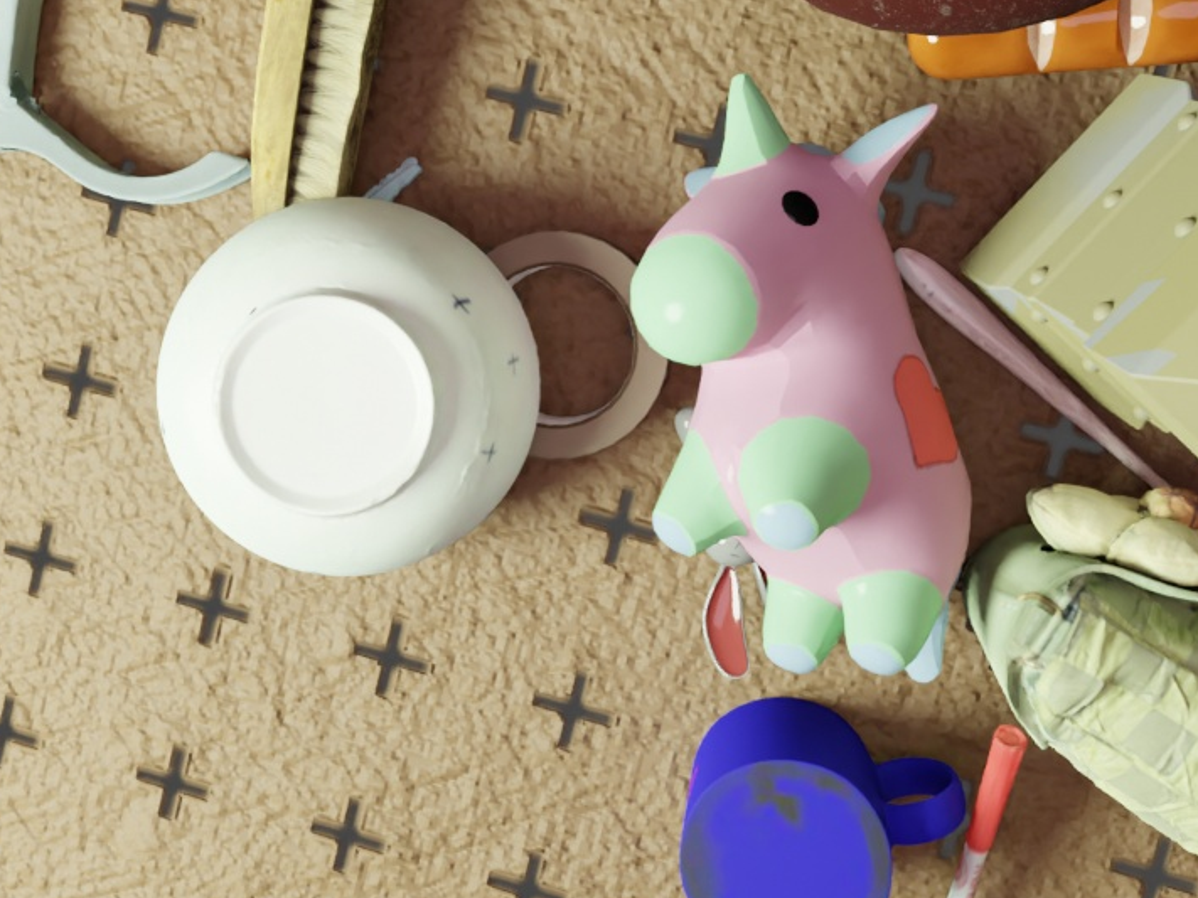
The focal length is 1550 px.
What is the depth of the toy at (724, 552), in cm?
64.0
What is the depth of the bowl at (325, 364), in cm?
59.6
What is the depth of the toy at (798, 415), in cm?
59.6
